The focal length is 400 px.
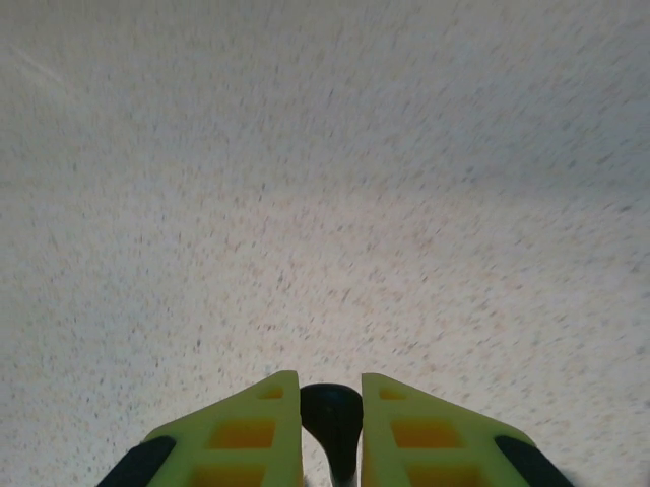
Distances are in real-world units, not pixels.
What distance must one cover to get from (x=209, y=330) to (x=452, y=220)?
0.695ft

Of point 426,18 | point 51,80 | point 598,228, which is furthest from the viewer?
point 51,80

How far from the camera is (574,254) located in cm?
27.6

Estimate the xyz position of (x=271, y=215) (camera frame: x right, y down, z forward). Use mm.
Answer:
(-46, -27, 338)

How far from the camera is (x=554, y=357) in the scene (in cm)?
26.4

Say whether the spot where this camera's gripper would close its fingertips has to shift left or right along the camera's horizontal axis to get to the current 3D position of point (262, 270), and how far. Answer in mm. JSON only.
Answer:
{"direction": "left", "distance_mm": 54}

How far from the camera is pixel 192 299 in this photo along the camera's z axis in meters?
0.335

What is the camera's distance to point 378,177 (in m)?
0.324

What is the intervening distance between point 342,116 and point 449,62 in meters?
0.100

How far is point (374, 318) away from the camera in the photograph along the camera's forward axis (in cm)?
29.7

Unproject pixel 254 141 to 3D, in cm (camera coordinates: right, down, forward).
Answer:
(-6.5, -9.6, 36.0)

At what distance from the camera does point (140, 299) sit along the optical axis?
34.7 cm

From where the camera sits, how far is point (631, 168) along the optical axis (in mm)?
282

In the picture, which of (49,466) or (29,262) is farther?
(29,262)

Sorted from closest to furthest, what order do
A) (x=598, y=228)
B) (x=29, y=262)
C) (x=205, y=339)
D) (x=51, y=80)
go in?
(x=598, y=228) < (x=205, y=339) < (x=29, y=262) < (x=51, y=80)

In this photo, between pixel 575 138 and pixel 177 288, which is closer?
pixel 575 138

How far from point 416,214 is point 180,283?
0.207 metres

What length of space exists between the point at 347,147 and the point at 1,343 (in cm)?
36.9

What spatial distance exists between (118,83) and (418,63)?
0.310 metres

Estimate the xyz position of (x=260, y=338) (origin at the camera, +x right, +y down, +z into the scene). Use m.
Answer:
(-0.052, 0.072, 0.313)

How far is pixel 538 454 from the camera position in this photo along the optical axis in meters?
0.058

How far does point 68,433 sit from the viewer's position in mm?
331

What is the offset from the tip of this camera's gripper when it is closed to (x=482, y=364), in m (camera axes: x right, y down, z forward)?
(0.106, 0.046, 0.179)

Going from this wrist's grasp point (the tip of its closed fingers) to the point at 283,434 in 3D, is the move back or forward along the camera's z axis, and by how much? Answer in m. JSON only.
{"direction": "back", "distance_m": 0.028}

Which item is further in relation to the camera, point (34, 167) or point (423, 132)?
point (34, 167)

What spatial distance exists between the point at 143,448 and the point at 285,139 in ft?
1.042

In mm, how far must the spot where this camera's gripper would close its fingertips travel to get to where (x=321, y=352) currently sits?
212
